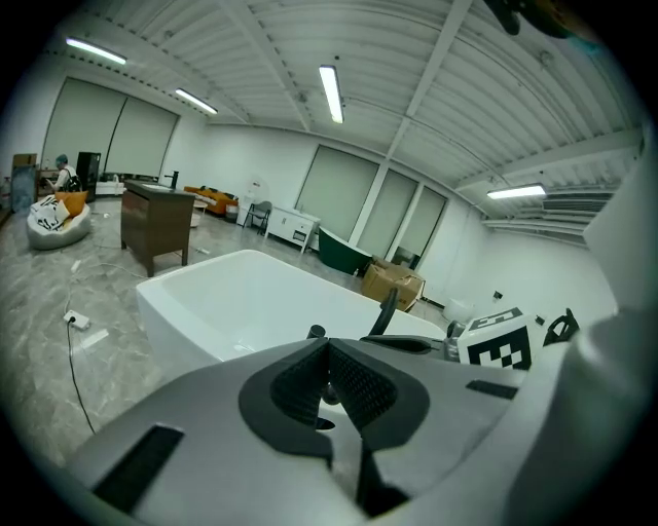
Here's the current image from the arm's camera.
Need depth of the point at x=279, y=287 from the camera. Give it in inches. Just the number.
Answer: 38
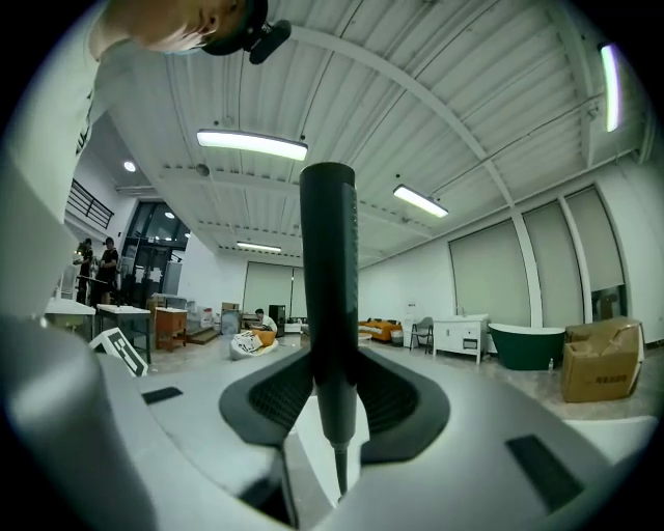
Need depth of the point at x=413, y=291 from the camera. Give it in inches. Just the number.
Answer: 166
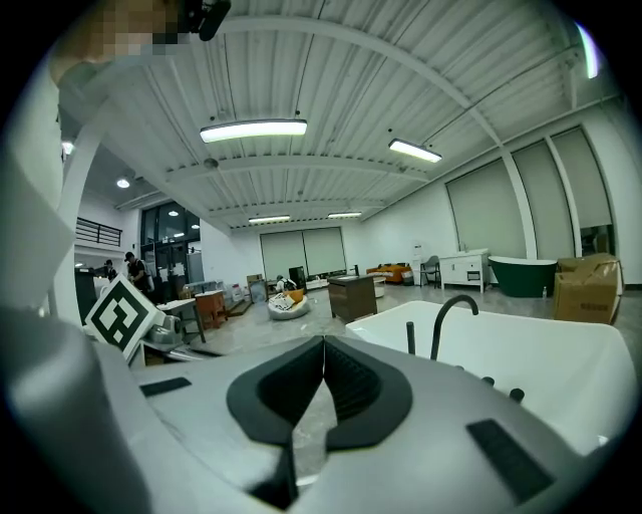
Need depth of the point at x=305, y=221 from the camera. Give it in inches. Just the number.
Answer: 243
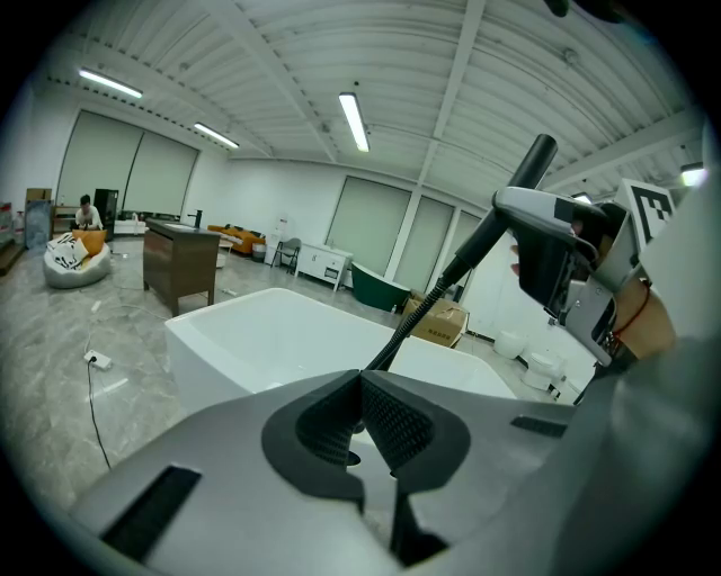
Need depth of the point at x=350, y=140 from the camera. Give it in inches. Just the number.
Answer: 104
